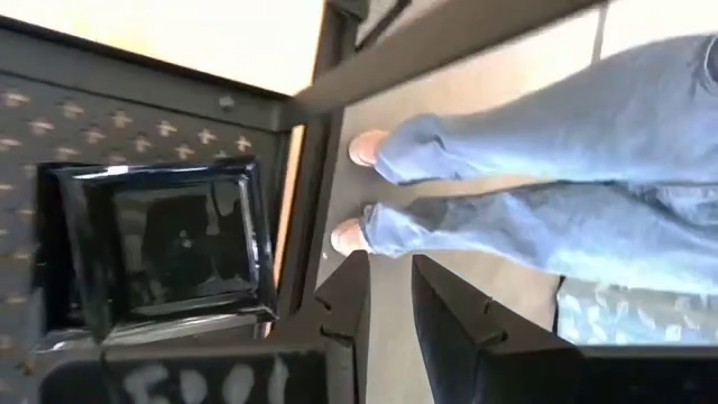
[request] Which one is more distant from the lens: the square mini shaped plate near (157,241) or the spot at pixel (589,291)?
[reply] It would be the spot at pixel (589,291).
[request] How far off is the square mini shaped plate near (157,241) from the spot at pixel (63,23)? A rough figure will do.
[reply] The distance is about 89 millimeters.
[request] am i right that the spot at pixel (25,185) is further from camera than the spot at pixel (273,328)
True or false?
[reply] False
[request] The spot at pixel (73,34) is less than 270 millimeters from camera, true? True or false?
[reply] True
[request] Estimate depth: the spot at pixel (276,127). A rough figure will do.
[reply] Its depth is about 173 millimeters.
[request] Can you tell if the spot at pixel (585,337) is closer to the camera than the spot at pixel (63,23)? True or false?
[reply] False
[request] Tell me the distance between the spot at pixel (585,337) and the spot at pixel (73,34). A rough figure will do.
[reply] The distance is about 1830 millimeters.
